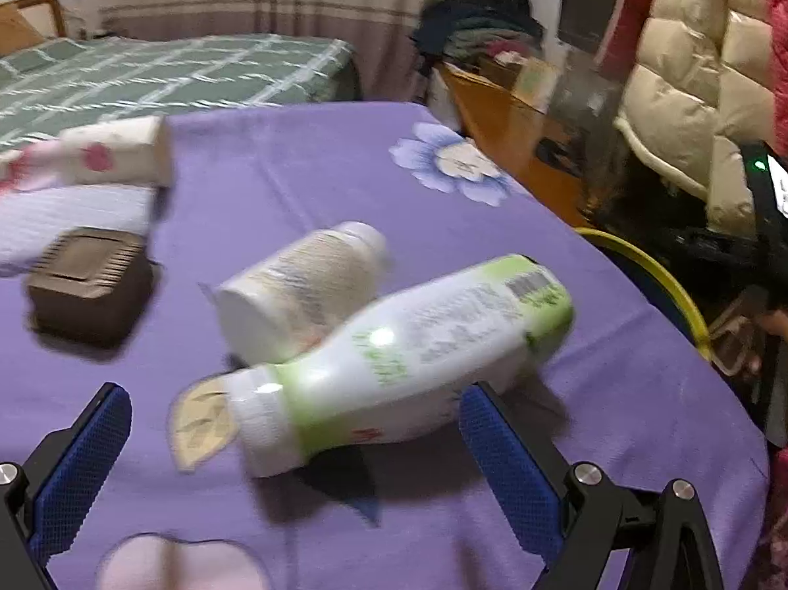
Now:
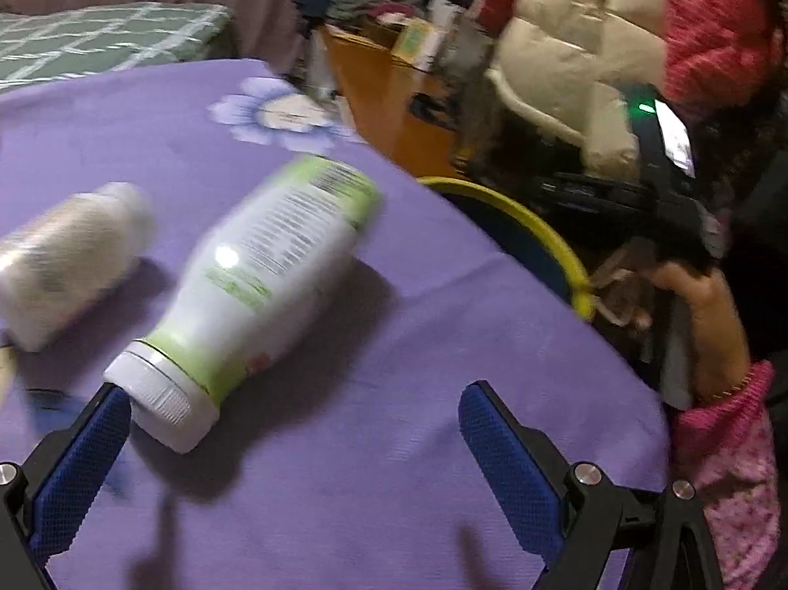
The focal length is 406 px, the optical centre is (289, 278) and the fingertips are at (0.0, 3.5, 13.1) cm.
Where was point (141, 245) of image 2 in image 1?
[381, 284]
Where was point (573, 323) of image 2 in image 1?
[706, 369]
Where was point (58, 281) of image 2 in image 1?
[322, 314]
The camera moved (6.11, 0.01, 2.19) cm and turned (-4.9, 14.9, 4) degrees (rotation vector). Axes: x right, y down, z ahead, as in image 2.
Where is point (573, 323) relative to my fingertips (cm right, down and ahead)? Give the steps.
Match in image 1: (706, 369)
Lens distortion: too large to triangulate
Depth by eye ≈ 21.6 cm
Right of the camera ≈ 18.6 cm
Down from the camera ≈ 2.9 cm
Offset = (right, down, depth) - fingertips = (18.6, 2.9, 21.6) - (0.0, 3.5, 13.1) = (18.6, -0.6, 8.5) cm
Would closing now pinch that exact spot? no
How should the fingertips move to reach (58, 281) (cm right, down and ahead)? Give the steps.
Match in image 1: (322, 314)
Lens distortion: too large to triangulate
Depth by eye ≈ 13.9 cm
Right of the camera ≈ -9.0 cm
Down from the camera ≈ 0.1 cm
Offset = (right, down, depth) - fingertips = (-9.0, 0.1, 13.9) - (0.0, 3.5, 13.1) = (-9.0, -3.4, 0.8) cm
Would closing now pinch that exact spot? no
